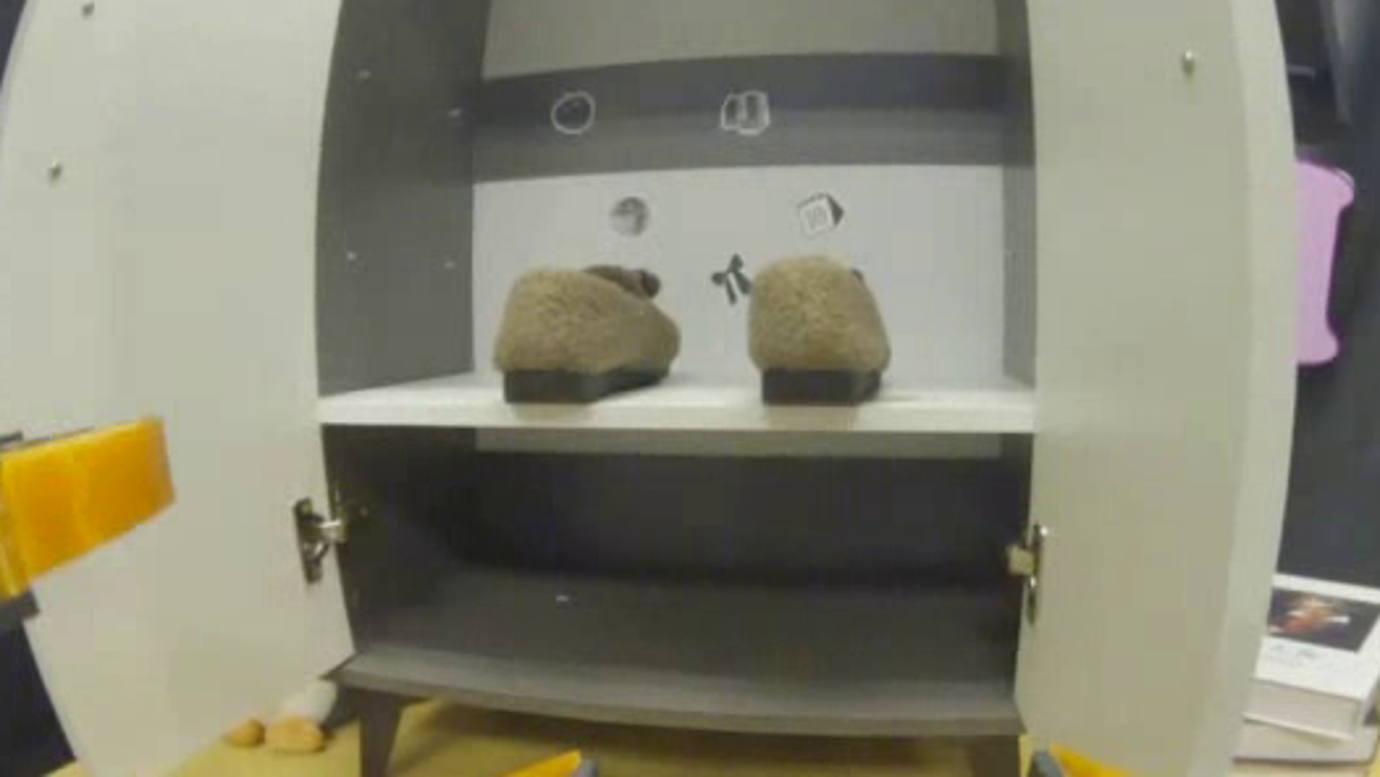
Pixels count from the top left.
<question>Can I get the width of the brown fuzzy shoe located at (814, 305)? Report lengths in centimetres. Return JSON.</question>
<answer>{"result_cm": 7.1}</answer>
<question>Can you tell how far the brown fuzzy shoe located at (814, 305) is from the camera? Report lengths in centimetres. Return JSON.</question>
<answer>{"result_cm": 42.3}</answer>
